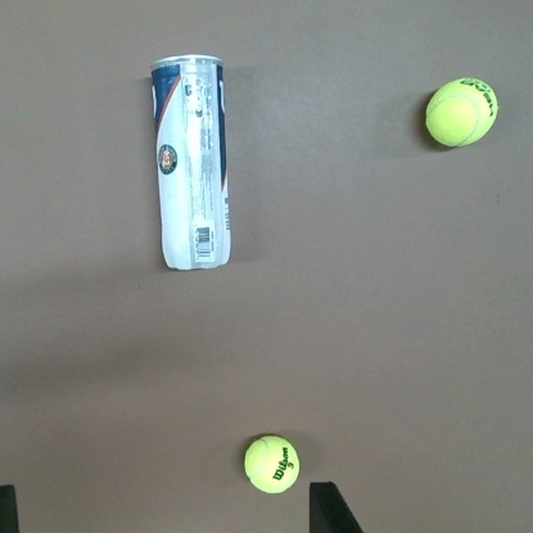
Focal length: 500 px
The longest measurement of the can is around 20.7 centimeters.
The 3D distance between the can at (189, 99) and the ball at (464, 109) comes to 27.5 centimeters.
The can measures 7.0 centimeters across.
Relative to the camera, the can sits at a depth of 48.6 centimeters.
